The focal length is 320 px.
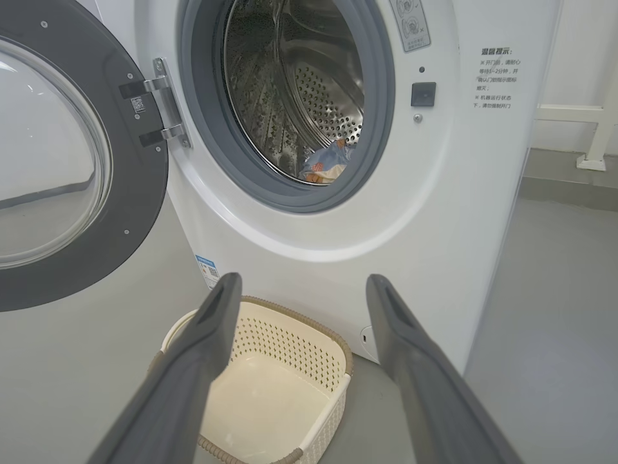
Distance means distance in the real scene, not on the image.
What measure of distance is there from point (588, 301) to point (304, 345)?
0.616 meters

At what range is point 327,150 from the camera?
1.916 ft

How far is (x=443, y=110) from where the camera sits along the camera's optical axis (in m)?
0.322

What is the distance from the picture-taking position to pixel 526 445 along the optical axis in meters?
0.444

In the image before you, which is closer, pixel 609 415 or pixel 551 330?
pixel 609 415

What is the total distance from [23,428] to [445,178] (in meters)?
0.842

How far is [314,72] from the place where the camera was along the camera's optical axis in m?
0.762

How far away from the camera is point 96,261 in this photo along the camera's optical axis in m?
0.513

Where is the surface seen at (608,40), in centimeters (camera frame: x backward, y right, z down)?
(-90.5, 83.0, -53.3)

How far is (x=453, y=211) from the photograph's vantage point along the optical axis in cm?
34.8

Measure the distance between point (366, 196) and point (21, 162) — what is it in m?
0.464

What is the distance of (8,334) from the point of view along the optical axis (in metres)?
0.770

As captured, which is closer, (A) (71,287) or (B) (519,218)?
(A) (71,287)

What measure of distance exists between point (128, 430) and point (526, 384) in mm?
664

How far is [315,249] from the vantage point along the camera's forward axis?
519 millimetres

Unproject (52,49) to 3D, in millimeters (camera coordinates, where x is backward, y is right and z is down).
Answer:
(-402, -335, -239)

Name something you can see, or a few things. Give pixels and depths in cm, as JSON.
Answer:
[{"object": "cream basket", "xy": [275, 393], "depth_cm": 56.7}, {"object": "washing machine", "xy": [437, 206], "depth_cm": 35.6}]

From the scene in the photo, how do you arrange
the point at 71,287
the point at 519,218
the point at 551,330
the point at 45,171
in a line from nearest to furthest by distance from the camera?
the point at 45,171 → the point at 71,287 → the point at 551,330 → the point at 519,218
